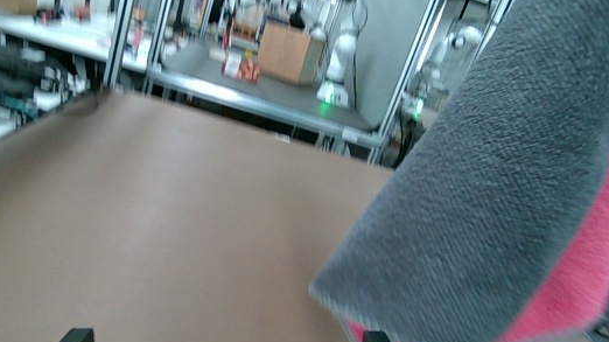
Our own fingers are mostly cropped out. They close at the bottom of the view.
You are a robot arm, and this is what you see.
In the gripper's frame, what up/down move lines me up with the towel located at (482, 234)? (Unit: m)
It's 0.033 m up.

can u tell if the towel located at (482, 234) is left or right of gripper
I'm going with right.

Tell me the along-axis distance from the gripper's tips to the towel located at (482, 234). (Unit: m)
About 0.025 m along the axis.

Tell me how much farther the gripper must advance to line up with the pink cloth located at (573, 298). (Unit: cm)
About 3.7 cm, forward only.

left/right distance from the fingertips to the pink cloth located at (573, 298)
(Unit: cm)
It's 15.1 cm to the right.

